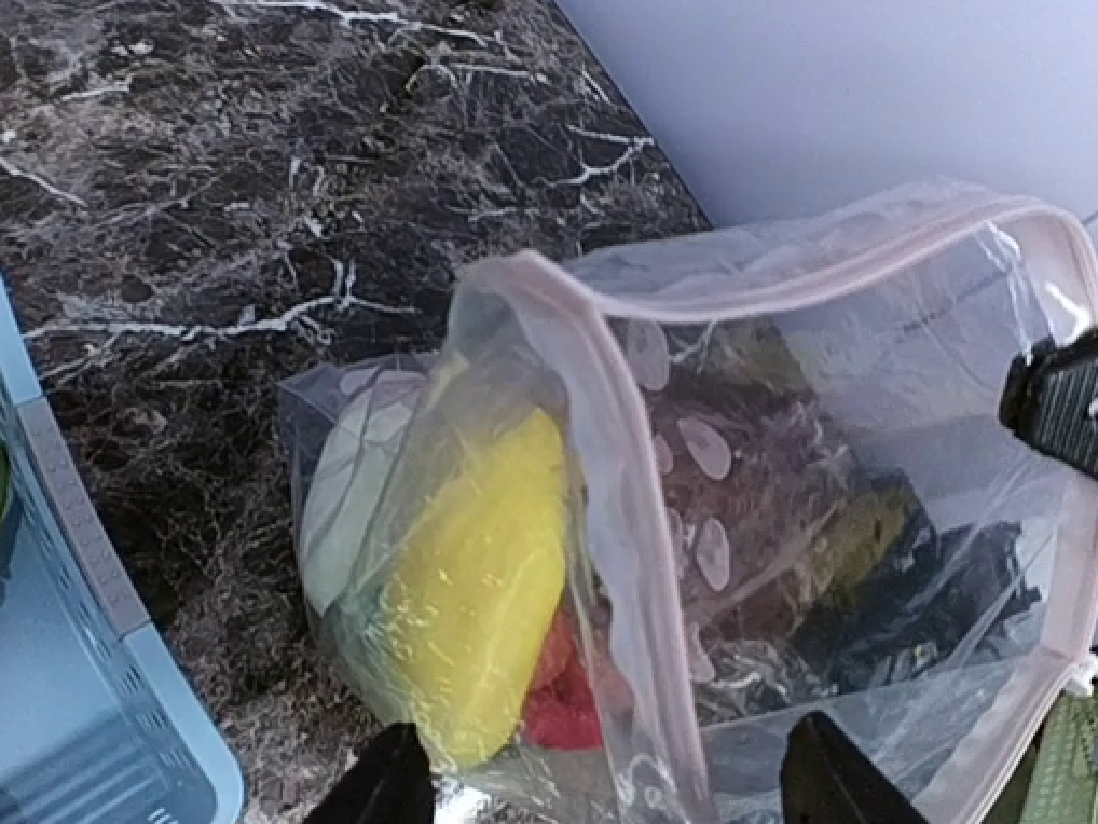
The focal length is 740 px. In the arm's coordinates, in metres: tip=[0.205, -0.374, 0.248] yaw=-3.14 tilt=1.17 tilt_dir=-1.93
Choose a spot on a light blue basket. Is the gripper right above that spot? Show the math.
Light blue basket: pixel (72, 738)
Spot straight below the gripper: (232, 768)
Gap right in the picture ≈ -0.066 m
Gap up in the picture ≈ -0.004 m
Picture right, in the arm's axes = (cos(yaw), sin(yaw)) = (cos(-3.14), sin(-3.14)) = (-1.000, -0.002)
Picture up, in the arm's axes = (-sin(yaw), cos(yaw)) = (0.002, -1.000)
Move = gap right × picture right + gap up × picture up = -0.066 × (-1.000, -0.002) + (-0.004) × (0.002, -1.000) = (0.066, 0.004) m
Target = tip + move = (0.205, -0.374) + (0.066, 0.004) = (0.271, -0.370) m
Distance to move = √(0.066² + 0.004²) = 0.066 m
Lined up (within 0.02 m)? 0.066 ≥ 0.02, so no
